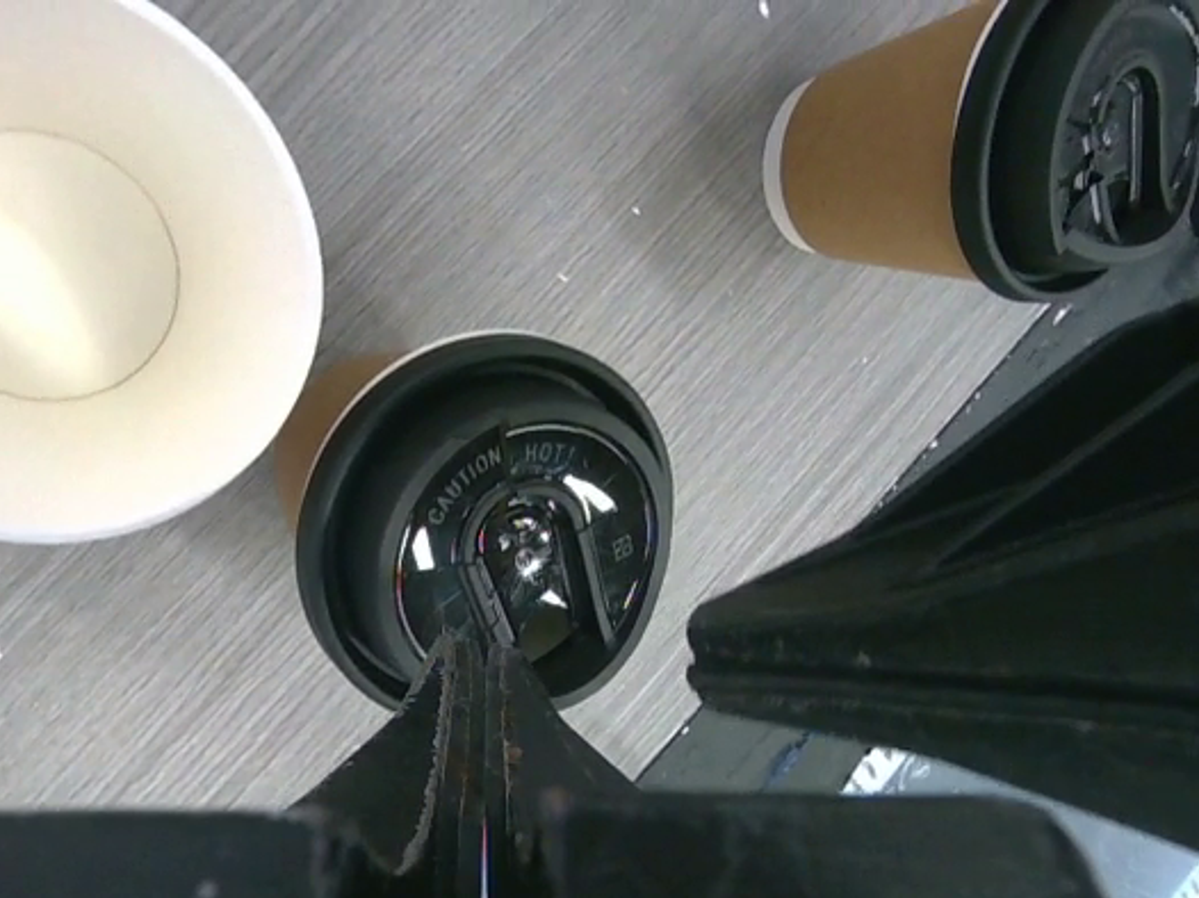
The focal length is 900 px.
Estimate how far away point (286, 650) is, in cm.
28.6
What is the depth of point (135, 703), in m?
0.269
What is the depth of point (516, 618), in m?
0.191
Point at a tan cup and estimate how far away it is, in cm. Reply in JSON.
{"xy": [858, 147], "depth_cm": 26.6}
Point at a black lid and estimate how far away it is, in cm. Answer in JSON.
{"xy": [488, 495], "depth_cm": 17.7}
